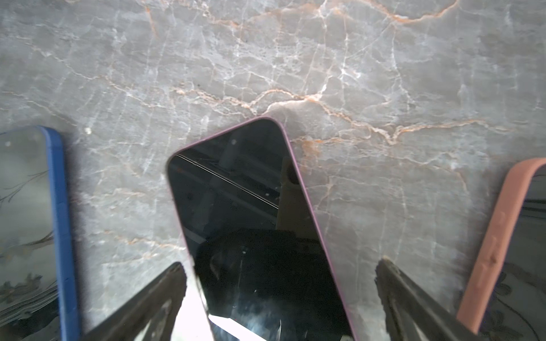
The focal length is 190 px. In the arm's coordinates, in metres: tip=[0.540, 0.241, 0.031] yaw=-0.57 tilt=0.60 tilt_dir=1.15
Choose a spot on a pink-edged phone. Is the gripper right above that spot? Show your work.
Pink-edged phone: pixel (251, 231)
Spot straight below the gripper: (279, 268)
Gap right in the picture ≈ -0.014 m
Gap up in the picture ≈ 0.017 m
Picture right, in the arm's axes = (cos(yaw), sin(yaw)) = (cos(-0.57), sin(-0.57)) = (0.842, -0.540)
Picture up, in the arm's axes = (-sin(yaw), cos(yaw)) = (0.540, 0.842)
Move = gap right × picture right + gap up × picture up = -0.014 × (0.842, -0.540) + 0.017 × (0.540, 0.842) = (-0.003, 0.022) m
Target = tip + move = (0.540, 0.241) + (-0.003, 0.022) = (0.537, 0.263) m
Length of the move = √((-0.003)² + 0.022²) = 0.022 m
Lined up (within 0.02 m)? 0.022 ≥ 0.02, so no
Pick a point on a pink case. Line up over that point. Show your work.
Pink case: pixel (492, 255)
Spot straight below the gripper: (279, 268)
Gap right in the picture ≈ 0.104 m
Gap up in the picture ≈ 0.008 m
Picture right, in the arm's axes = (cos(yaw), sin(yaw)) = (cos(-0.57), sin(-0.57)) = (0.842, -0.540)
Picture up, in the arm's axes = (-sin(yaw), cos(yaw)) = (0.540, 0.842)
Move = gap right × picture right + gap up × picture up = 0.104 × (0.842, -0.540) + 0.008 × (0.540, 0.842) = (0.092, -0.049) m
Target = tip + move = (0.540, 0.241) + (0.092, -0.049) = (0.632, 0.192) m
Length of the move = √(0.092² + (-0.049)²) = 0.104 m
Lined up already (within 0.02 m)? 0.104 ≥ 0.02, so no
